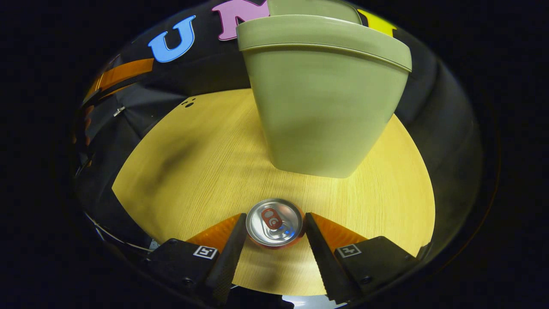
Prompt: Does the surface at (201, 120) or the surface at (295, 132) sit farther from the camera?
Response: the surface at (201, 120)

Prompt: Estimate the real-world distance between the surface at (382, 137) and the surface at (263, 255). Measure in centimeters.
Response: 41.2 centimetres

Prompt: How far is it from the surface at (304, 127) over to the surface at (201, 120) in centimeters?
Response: 43.0 centimetres

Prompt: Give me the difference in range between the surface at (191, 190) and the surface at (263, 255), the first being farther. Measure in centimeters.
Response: 9.3 centimetres

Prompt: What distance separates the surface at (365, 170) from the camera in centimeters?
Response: 24.0 centimetres

